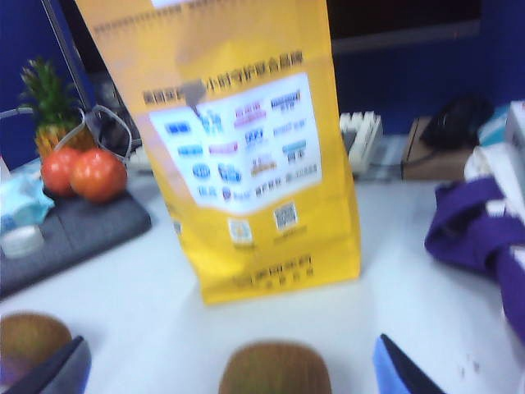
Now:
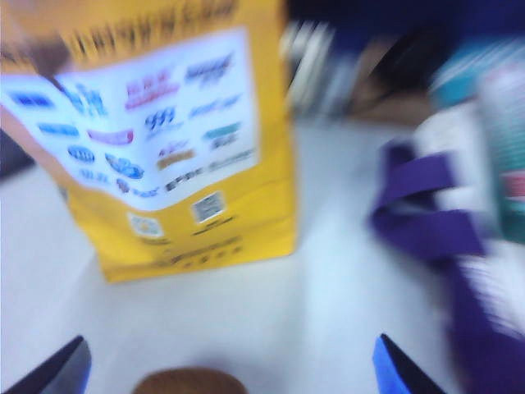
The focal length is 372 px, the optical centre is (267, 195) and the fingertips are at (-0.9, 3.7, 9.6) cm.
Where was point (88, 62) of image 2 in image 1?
[215, 95]
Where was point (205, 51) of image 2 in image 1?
[282, 88]
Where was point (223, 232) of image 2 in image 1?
[298, 246]
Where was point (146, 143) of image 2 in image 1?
[245, 152]
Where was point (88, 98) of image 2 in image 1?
[213, 120]
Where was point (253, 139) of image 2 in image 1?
[316, 155]
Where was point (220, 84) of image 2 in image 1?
[292, 111]
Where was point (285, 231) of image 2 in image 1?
[350, 252]
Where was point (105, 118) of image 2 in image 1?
[221, 134]
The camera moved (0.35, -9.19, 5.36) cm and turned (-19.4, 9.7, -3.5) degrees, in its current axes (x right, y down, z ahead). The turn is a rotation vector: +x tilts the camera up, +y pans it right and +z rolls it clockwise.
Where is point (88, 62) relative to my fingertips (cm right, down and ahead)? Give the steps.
Match in image 1: (215, 95)
Lens distortion: small
With the camera's turn undone = (215, 95) rotated by (19.4, -9.7, 3.5) degrees = (145, -75)
Parallax in y = -75 - 62 = -137 px
Pixels from centre = -75 - 195 = -270 px
Depth = (focal length * move down - pixels from centre * move ahead) / parallax = (372 * (-9.19) - (-270) * 5.36) / (-137) = (-3418.68 - (-1447.2)) / (-137) = -1971.48 / (-137) = 14.4 cm
Right of the camera = (x - centre x) * depth / focal length = (88 - 267) * 14.4 / 372 = -6.9 cm
Down from the camera = (y - centre y) * depth / focal length = (62 - 195) * 14.4 / 372 = -5.1 cm
From the fingertips = (right, down, depth) - fingertips = (-6.9, -5.1, 14.4) - (-0.9, 3.7, 9.6) = (-6.0, -8.8, 4.8) cm
Between the fingers? no
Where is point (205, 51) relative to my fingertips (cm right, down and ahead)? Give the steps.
Match in image 1: (282, 88)
Lens distortion: small
With the camera's turn undone = (282, 88) rotated by (19.4, -9.7, 3.5) degrees = (227, -72)
Parallax in y = -72 - 51 = -123 px
Pixels from centre = -72 - 195 = -267 px
Depth = (focal length * move down - pixels from centre * move ahead) / parallax = (372 * (-9.19) - (-267) * 5.36) / (-123) = (-3418.68 - (-1431.12)) / (-123) = -1987.56 / (-123) = 16.2 cm
Right of the camera = (x - centre x) * depth / focal length = (205 - 267) * 16.2 / 372 = -2.7 cm
Down from the camera = (y - centre y) * depth / focal length = (51 - 195) * 16.2 / 372 = -6.3 cm
From the fingertips = (right, down, depth) - fingertips = (-2.7, -6.3, 16.2) - (-0.9, 3.7, 9.6) = (-1.8, -10.0, 6.6) cm
Between the fingers? no
